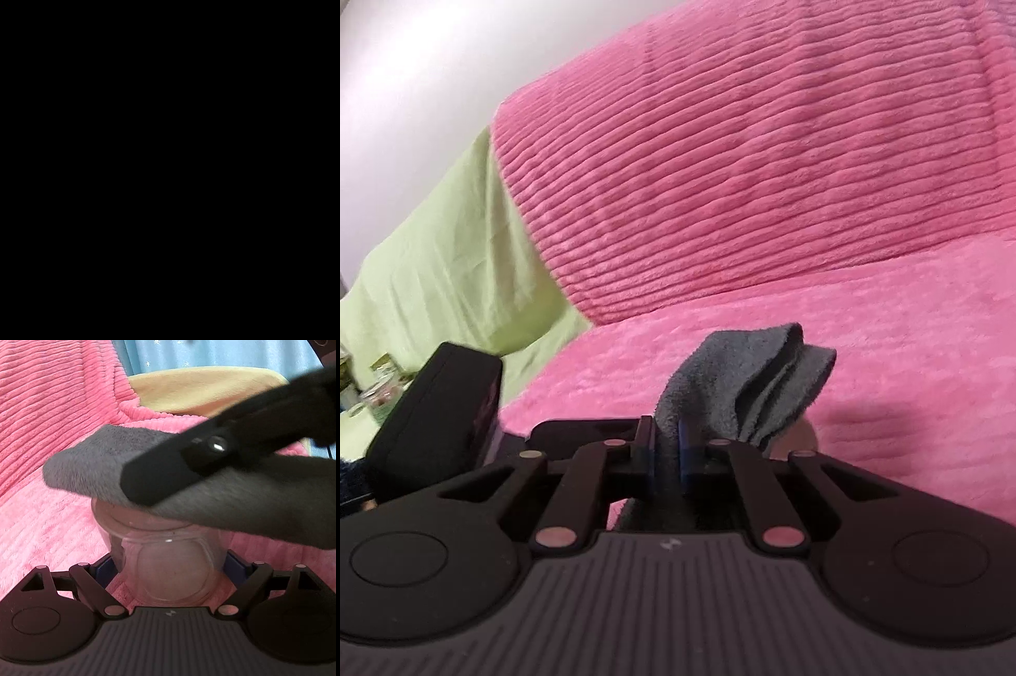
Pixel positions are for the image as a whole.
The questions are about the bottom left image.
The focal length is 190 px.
Question: Please identify which of pixel (45, 501) and the pale yellow cushion at (197, 389) is nearest the camera.
Answer: pixel (45, 501)

Question: Please identify which of pixel (44, 396) and pixel (59, 425) is nearest the camera.
Answer: pixel (44, 396)

Question: Please identify which of pixel (243, 379) and pixel (244, 545) is nearest the camera.
Answer: pixel (244, 545)

Question: Please identify which of pixel (23, 566) and pixel (50, 495) is nearest the camera.
Answer: pixel (23, 566)

Question: Distance, pixel (23, 566) to the pale yellow cushion at (197, 389), in centimeters?
Answer: 51.5

